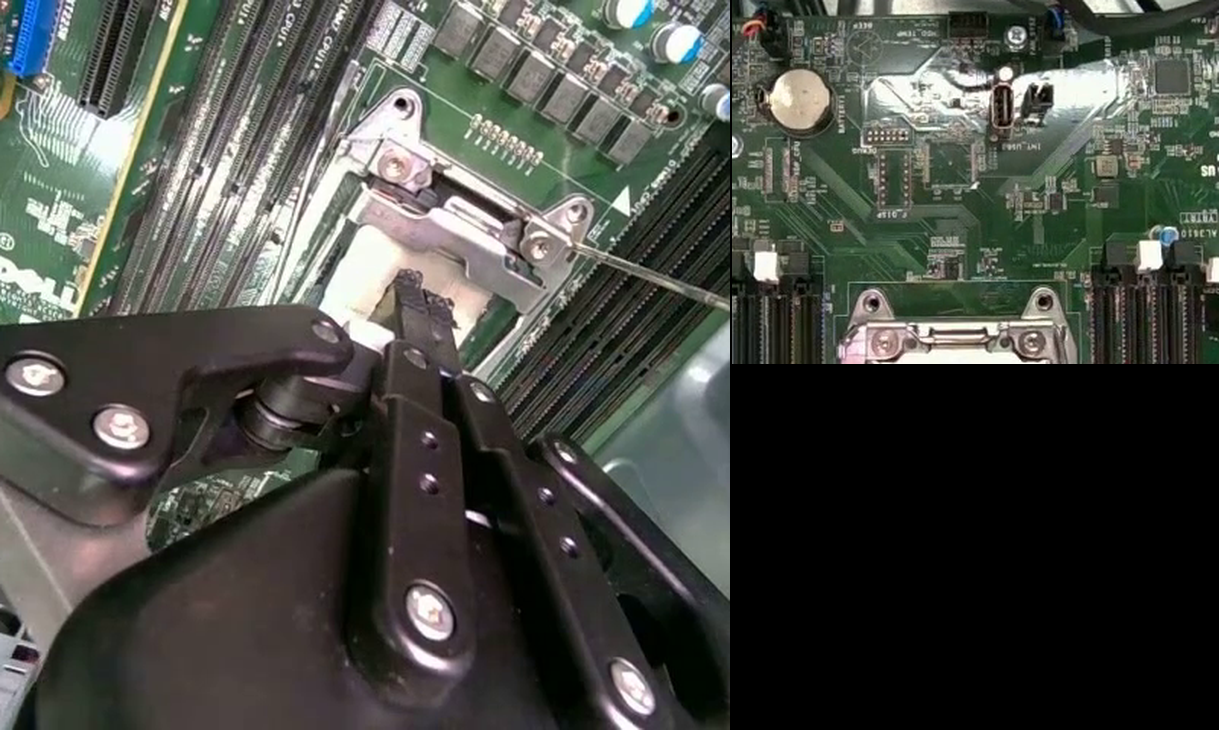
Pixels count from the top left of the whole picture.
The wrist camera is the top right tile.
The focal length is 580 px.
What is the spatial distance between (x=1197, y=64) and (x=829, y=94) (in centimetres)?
12.3

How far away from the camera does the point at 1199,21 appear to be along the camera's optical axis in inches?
7.97

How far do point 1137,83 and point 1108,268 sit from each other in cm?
6.5

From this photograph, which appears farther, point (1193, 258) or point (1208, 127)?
point (1208, 127)

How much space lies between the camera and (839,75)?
19.4cm

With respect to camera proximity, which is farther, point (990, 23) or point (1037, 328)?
point (990, 23)

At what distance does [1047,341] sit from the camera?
0.18 meters

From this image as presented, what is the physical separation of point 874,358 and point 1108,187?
0.307 ft

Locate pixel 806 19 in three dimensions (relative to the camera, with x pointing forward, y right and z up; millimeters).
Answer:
(197, -57, 54)

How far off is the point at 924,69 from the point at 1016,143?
0.04 metres

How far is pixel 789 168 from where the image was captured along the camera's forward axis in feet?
0.62

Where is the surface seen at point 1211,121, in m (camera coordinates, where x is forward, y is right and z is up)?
(0.197, 0.078, 0.019)

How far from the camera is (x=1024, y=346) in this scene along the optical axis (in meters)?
0.18

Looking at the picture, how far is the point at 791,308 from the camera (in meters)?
0.18

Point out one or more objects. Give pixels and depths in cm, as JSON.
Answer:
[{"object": "green board", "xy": [968, 156], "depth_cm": 19.2}, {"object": "round silver battery", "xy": [796, 99], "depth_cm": 18.6}]

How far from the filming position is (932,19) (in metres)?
0.20

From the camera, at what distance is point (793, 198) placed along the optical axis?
18.7cm
